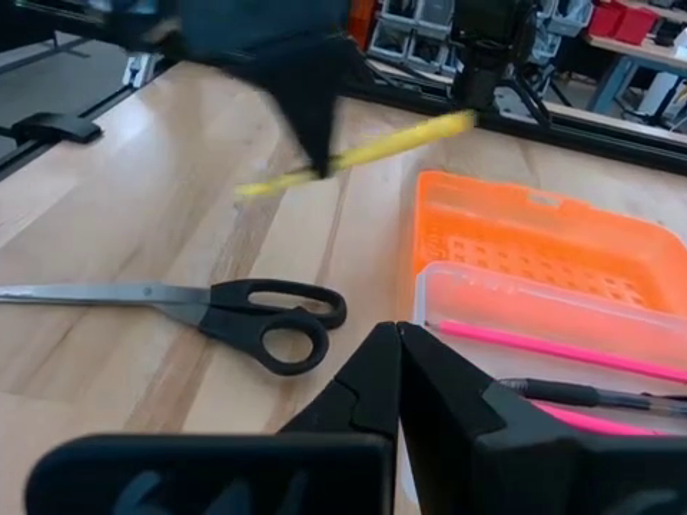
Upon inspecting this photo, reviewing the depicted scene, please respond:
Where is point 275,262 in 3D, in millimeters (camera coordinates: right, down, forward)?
(-44, 3, 301)

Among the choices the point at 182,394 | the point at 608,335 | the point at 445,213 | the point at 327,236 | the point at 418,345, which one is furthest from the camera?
the point at 445,213

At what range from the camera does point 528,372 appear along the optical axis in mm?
261

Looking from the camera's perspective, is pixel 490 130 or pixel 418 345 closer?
pixel 418 345

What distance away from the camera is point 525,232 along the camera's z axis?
14.79 inches

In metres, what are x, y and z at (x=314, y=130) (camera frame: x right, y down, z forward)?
(-0.015, -0.065, 0.241)

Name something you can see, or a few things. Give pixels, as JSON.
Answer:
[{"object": "barrel", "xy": [345, 158]}]

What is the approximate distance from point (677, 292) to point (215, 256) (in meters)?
0.326

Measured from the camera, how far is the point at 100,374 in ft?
0.708

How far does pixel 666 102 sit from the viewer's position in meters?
3.065

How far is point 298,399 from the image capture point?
0.737 ft

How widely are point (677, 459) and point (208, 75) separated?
1.869 feet

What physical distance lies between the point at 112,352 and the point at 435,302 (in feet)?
0.574

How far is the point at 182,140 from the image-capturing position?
1.315 ft

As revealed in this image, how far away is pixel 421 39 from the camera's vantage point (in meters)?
2.085

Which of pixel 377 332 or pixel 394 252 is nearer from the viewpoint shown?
pixel 377 332

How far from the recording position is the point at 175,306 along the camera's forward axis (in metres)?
0.248

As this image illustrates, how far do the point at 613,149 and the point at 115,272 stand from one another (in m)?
0.555
